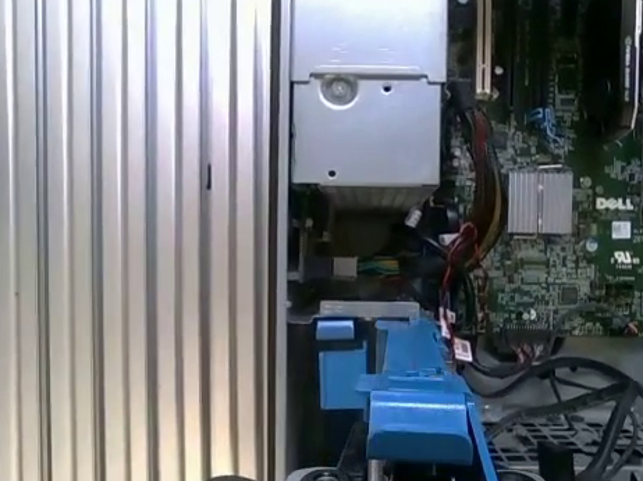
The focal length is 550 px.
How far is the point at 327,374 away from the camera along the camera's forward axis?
239 millimetres

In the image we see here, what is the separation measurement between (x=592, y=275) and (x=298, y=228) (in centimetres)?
22.5

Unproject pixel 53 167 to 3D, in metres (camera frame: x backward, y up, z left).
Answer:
(-0.406, 0.051, 0.188)

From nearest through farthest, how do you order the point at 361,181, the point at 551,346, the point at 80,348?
the point at 361,181, the point at 551,346, the point at 80,348

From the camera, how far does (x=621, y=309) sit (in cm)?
36.3

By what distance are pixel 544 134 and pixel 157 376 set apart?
1.043 ft

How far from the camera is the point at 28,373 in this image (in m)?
0.401

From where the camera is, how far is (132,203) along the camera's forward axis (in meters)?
0.403

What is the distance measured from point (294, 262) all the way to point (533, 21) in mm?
250

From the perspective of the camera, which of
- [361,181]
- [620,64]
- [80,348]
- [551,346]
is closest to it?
[361,181]

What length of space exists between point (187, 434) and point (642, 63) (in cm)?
37.6

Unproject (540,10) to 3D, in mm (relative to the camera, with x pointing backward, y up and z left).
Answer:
(-371, 156, -149)

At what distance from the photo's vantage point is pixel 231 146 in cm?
40.2

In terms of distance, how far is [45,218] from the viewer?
1.328ft

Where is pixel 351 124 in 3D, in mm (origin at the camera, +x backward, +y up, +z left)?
(-234, 48, -13)

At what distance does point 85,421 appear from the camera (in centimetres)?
39.6

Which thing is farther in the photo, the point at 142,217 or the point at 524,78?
the point at 142,217

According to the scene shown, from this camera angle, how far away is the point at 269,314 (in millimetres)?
393

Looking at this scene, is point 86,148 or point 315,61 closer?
point 315,61

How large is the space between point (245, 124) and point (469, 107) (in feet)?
0.545

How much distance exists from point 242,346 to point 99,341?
0.102 meters

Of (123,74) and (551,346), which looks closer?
(551,346)

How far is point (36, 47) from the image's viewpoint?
1.353ft
